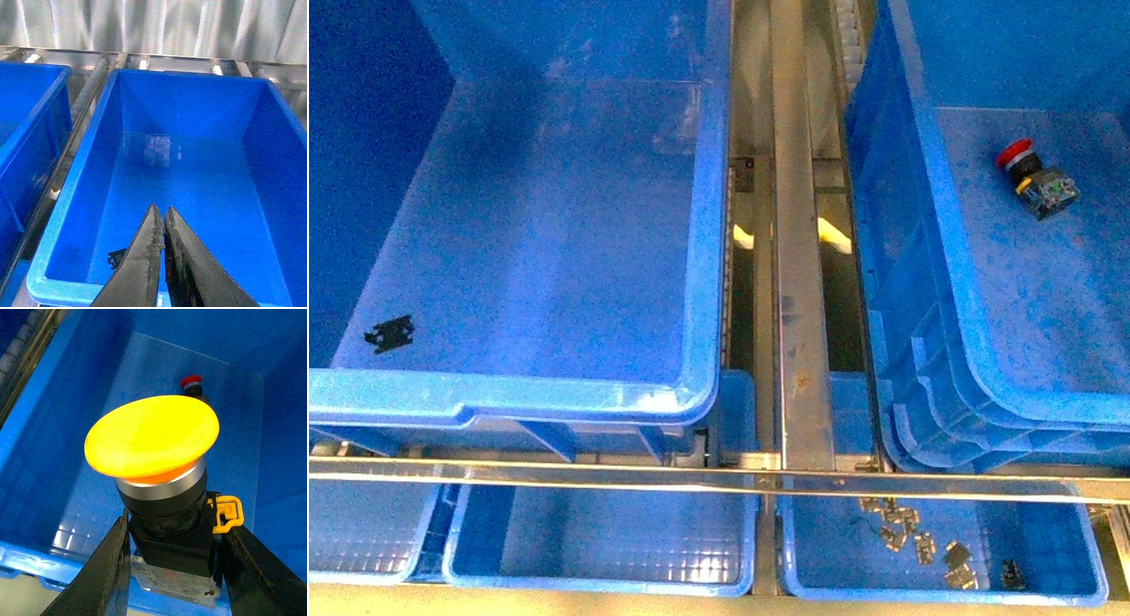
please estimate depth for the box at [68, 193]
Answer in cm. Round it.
32

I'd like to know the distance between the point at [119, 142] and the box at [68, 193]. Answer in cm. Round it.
34

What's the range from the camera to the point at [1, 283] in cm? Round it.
36

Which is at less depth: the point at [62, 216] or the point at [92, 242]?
point at [62, 216]

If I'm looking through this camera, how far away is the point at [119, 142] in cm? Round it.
66

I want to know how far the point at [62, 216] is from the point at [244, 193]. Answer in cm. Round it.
41

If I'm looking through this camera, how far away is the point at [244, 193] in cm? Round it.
56

